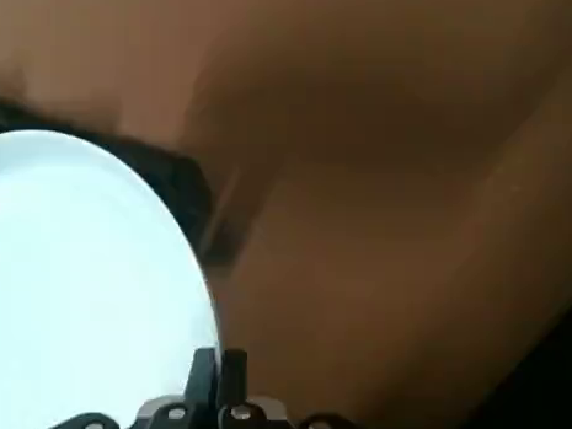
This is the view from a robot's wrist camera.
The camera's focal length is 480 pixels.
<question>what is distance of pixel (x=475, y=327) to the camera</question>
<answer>21.9in</answer>
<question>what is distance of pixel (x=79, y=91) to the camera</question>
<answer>12.6in</answer>
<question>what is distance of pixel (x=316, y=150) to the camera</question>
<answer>15.2in</answer>
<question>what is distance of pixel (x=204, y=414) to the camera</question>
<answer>4.5in</answer>
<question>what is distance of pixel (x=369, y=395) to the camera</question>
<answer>23.4in</answer>
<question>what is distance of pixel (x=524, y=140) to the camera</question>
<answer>16.7in</answer>
